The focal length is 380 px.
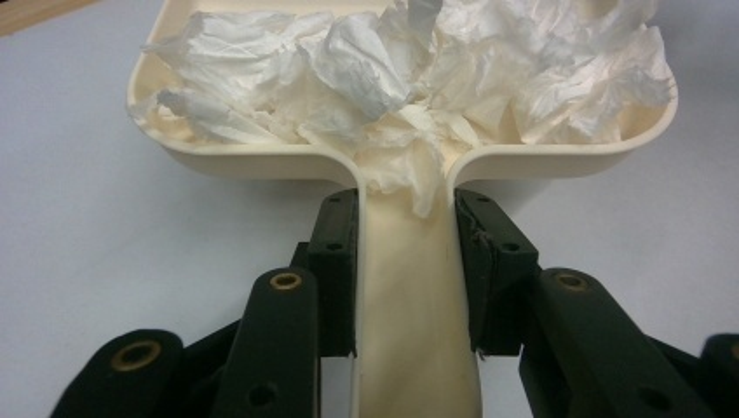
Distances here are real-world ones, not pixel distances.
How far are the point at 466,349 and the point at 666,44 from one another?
0.272 m

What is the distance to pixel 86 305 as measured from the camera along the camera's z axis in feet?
0.504

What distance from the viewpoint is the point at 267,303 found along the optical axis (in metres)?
0.063

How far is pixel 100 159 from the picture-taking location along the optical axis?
0.198 meters

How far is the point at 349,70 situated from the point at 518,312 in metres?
0.078

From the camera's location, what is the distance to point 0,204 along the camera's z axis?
0.180 meters

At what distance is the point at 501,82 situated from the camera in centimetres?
11.2

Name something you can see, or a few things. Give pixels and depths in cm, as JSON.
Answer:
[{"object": "dustpan handle", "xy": [415, 314], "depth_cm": 8.9}]

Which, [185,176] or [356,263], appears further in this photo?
[185,176]

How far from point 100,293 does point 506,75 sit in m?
0.176

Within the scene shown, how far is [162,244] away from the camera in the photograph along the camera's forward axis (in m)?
0.168

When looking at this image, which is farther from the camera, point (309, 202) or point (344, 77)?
point (309, 202)

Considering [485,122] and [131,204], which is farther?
[131,204]

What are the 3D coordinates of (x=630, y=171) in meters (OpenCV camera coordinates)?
(0.130, -0.019, 0.188)

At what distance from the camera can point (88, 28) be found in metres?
0.262

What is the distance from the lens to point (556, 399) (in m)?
0.061

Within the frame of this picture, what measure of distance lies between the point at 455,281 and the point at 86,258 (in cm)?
16.4

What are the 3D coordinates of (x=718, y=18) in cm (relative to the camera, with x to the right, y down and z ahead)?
(23.7, -13.0, 25.7)
